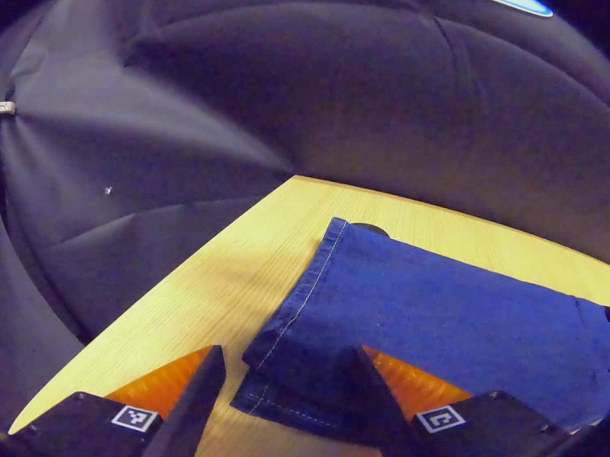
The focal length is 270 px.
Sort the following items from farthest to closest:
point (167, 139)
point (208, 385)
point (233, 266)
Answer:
point (167, 139) → point (233, 266) → point (208, 385)

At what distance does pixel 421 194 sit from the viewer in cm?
36.1

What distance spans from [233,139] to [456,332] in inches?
15.36

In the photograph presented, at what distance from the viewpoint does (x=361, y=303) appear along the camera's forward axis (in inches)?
7.80

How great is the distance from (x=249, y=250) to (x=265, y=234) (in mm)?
35

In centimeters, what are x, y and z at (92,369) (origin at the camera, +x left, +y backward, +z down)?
(16.2, -12.1, 12.0)

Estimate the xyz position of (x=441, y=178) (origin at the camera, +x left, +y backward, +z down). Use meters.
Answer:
(-0.189, -0.321, -0.081)

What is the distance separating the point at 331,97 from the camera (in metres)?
0.28

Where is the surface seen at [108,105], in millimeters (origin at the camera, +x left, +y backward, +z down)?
(291, -268, -219)

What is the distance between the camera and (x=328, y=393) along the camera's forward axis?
0.420ft

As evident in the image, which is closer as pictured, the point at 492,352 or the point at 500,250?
the point at 492,352

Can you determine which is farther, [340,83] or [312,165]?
[312,165]

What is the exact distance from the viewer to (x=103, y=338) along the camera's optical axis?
5.86 inches

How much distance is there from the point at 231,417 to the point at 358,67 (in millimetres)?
372

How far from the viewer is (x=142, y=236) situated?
0.40 m

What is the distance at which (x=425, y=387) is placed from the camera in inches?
3.51

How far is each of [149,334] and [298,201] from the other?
26.2 centimetres

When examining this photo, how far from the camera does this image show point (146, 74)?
270 mm

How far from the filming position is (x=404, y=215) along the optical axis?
33.8 centimetres

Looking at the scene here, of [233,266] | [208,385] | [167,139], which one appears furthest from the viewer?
[167,139]

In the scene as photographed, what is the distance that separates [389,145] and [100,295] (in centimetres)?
55.8

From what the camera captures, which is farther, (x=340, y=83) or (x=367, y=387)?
(x=340, y=83)

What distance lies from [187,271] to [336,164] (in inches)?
10.48
